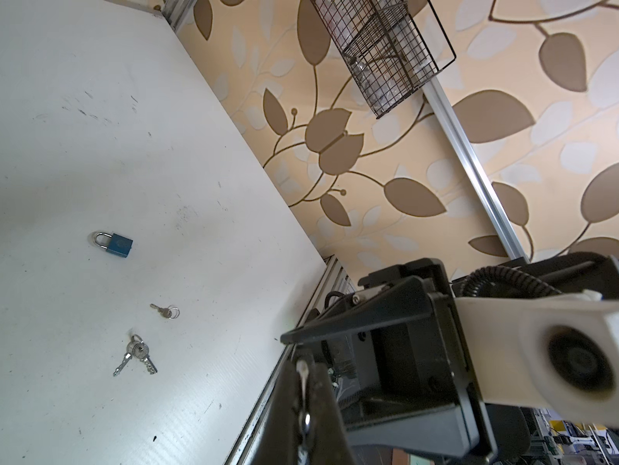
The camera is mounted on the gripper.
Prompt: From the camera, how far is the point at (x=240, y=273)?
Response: 19.1 in

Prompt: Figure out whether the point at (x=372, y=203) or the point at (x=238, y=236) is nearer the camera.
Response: the point at (x=238, y=236)

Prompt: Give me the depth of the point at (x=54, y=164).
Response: 12.8 in

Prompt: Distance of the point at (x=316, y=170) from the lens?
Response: 27.7 in

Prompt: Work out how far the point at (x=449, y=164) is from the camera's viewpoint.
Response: 23.1 in

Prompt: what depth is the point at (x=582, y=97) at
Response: 18.5 in

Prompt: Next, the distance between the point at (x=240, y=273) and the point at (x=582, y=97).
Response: 27.1 in

